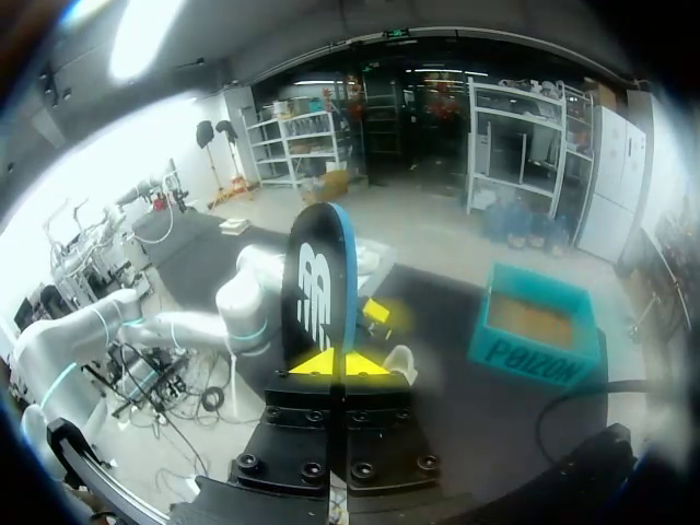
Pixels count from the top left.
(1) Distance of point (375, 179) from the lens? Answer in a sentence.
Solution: It's 4.1 m away.
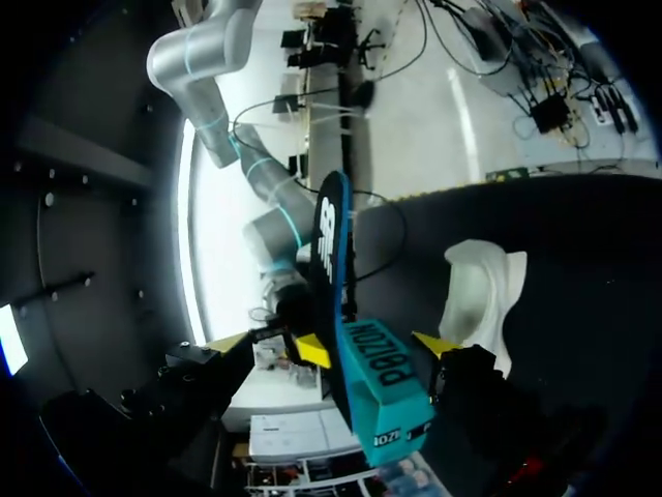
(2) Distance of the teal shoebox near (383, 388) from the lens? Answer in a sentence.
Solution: It's 0.4 m away.
